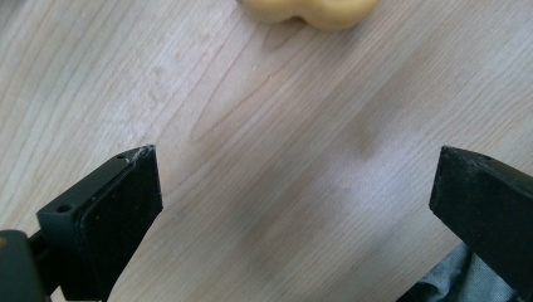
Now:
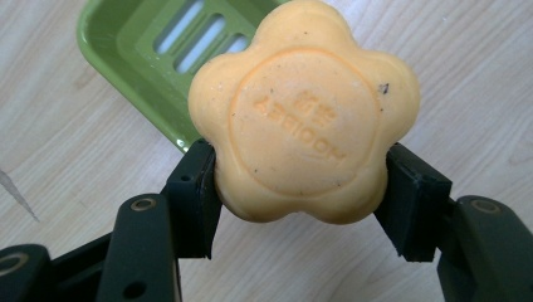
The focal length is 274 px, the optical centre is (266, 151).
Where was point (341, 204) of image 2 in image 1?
moved
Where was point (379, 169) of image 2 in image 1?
moved
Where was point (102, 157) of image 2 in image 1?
out of view
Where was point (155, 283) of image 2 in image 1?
on the gripper
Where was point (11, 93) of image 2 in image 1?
out of view
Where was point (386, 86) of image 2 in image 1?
moved
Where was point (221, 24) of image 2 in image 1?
out of view
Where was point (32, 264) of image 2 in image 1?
on the gripper
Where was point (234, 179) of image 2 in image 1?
moved
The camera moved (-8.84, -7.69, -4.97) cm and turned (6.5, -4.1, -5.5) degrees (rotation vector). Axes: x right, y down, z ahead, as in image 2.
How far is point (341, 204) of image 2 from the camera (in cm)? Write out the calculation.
In image 1: it moved, so can't triangulate
Estimated depth ≈ 6.5 cm
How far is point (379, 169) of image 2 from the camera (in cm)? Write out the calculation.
In image 1: it moved, so can't triangulate
Estimated depth ≈ 6.6 cm
